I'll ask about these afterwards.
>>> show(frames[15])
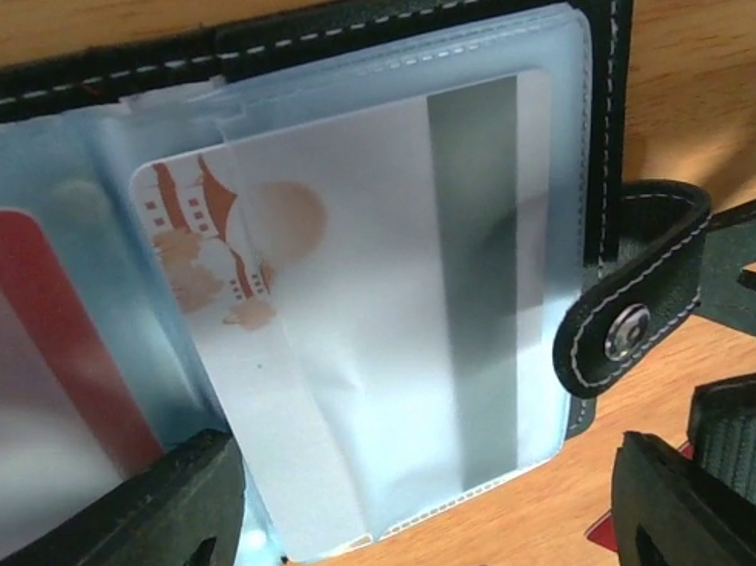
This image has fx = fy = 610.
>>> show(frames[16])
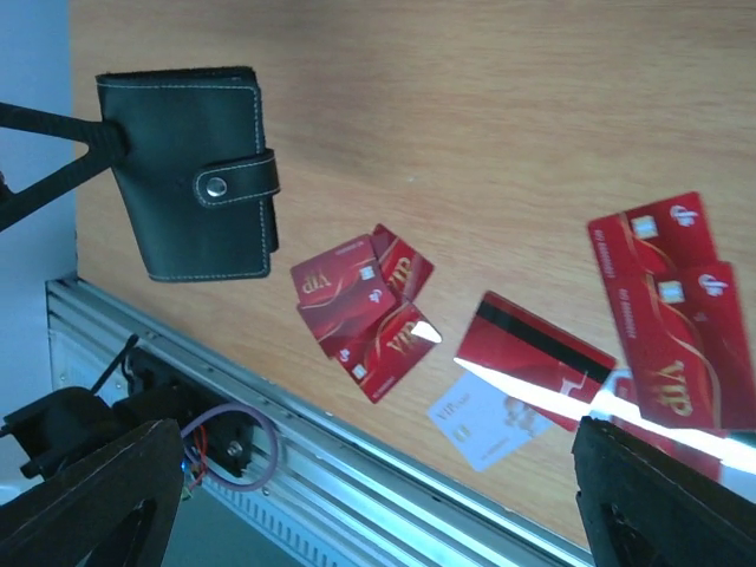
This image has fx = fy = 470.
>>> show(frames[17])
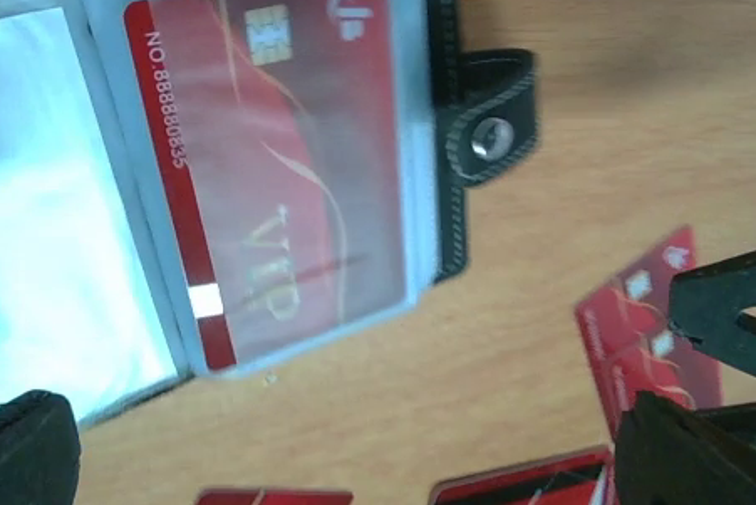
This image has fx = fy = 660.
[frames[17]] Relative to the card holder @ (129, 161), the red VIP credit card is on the right in the image.
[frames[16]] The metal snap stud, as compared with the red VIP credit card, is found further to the left in the image.
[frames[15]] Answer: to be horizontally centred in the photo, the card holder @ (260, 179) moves right.
